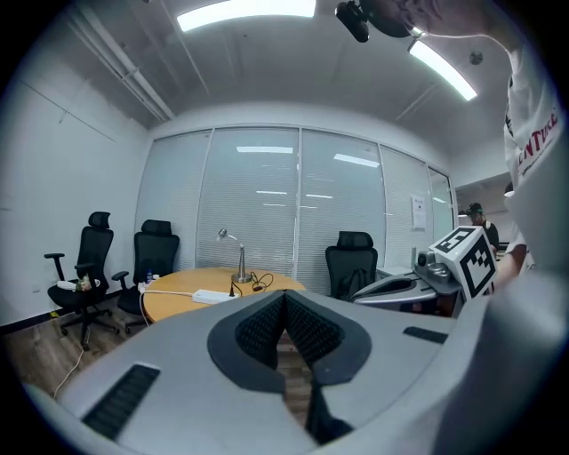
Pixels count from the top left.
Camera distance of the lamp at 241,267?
That's 93.2 centimeters.
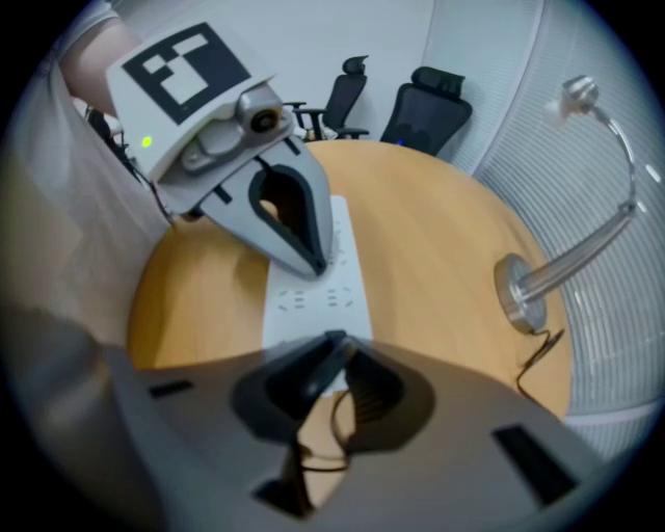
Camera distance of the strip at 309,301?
That's 13.4 centimeters.
